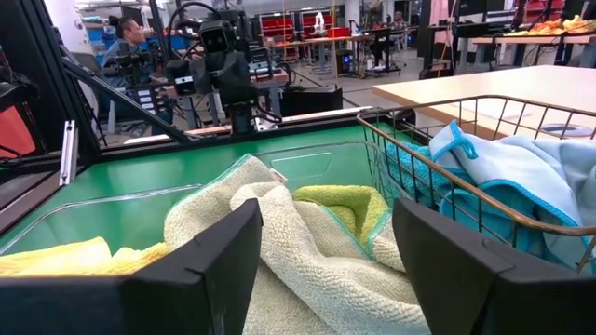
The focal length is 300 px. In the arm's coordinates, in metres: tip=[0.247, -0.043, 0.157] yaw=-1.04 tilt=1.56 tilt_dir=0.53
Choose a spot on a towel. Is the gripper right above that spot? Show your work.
Towel: pixel (328, 291)
Going straight down, the gripper lands: below the image
Gap right in the image ≈ 0.001 m
Gap up in the image ≈ 0.026 m
Image right, in the arm's axes = (cos(yaw), sin(yaw)) = (cos(-1.04), sin(-1.04)) = (0.506, -0.862)
Image up, in the arm's axes = (-sin(yaw), cos(yaw)) = (0.862, 0.506)
Move = gap right · image right + gap up · image up = 0.001 · (0.506, -0.862) + 0.026 · (0.862, 0.506) = (0.023, 0.012) m
New position = tip + move = (0.247, -0.043) + (0.023, 0.012) = (0.270, -0.031) m
Distance to move = √(0.023² + 0.012²) = 0.026 m
Lined up (within 0.02 m)? 0.026 ≥ 0.02, so no
